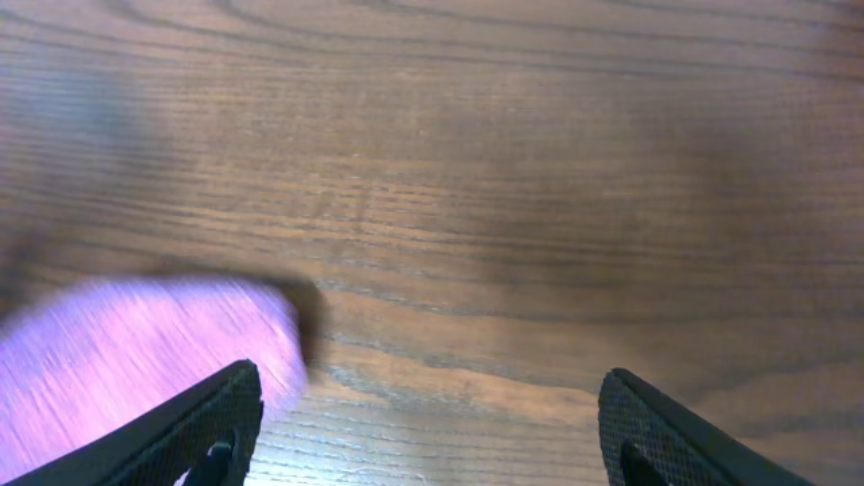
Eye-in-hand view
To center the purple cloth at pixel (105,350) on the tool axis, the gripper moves 170 millimeters left and 76 millimeters down.
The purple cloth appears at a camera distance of 228 millimeters.
